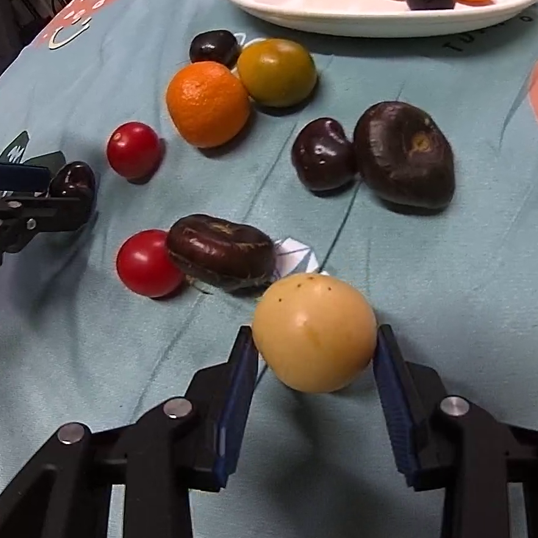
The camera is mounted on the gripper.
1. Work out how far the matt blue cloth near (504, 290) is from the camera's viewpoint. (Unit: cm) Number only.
13.6
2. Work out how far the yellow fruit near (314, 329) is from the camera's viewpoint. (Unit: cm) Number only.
9.8
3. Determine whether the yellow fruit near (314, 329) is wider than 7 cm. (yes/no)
no
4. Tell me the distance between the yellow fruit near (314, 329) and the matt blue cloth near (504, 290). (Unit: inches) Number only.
3.3
